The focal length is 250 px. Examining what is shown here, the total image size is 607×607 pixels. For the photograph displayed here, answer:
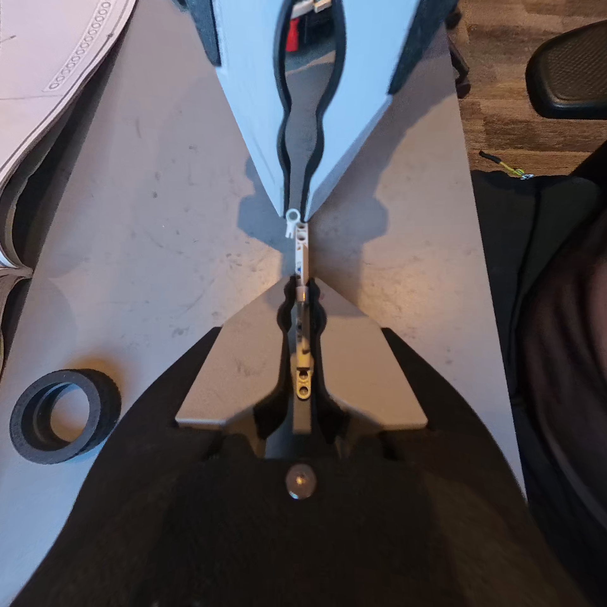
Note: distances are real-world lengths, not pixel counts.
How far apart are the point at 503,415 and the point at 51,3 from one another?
436mm

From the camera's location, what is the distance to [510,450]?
135mm

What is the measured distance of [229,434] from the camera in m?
0.062

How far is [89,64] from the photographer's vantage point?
180mm

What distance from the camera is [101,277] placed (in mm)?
153

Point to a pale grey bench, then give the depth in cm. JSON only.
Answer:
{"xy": [137, 203], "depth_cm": 16.5}

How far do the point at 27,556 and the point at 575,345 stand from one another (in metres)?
0.362

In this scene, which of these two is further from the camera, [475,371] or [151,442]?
[475,371]

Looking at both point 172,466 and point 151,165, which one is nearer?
point 172,466

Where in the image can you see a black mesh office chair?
(571, 75)

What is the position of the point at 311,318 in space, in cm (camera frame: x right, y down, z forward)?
(0.5, 0.8, 14.3)

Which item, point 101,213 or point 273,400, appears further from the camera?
point 101,213

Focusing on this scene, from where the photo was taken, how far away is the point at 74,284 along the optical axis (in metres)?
0.152

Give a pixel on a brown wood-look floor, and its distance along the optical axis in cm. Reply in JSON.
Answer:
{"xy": [492, 108], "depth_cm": 105.2}

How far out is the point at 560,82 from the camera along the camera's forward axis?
0.660ft

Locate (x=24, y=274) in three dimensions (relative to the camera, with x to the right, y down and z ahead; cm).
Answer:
(-16.1, -1.7, 14.7)

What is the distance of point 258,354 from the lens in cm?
8.4

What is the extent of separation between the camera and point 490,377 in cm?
14.4

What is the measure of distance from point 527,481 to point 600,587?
7.7 centimetres

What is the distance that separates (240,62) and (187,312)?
0.385ft
